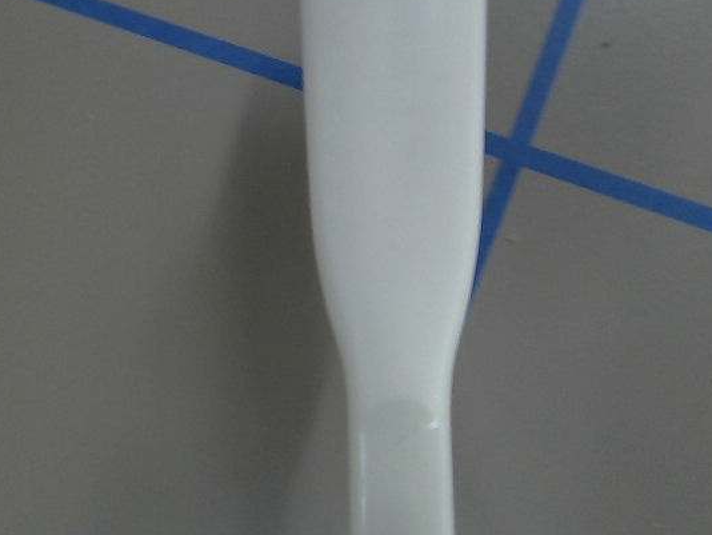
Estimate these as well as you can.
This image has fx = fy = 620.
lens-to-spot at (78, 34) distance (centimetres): 29.7
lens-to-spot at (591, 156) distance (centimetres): 28.0
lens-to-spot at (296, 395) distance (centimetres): 30.4
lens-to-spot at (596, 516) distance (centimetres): 29.6
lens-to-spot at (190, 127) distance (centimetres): 29.6
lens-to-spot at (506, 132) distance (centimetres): 28.3
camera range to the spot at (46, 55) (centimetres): 30.0
